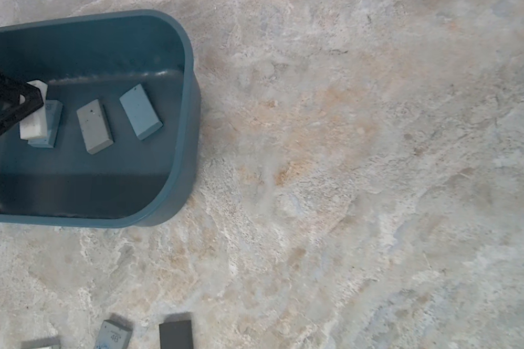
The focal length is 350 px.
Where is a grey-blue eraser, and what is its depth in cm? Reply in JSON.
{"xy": [139, 110], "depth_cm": 32.4}
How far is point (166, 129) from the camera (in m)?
0.324
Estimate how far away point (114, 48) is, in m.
0.318
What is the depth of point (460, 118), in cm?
26.7
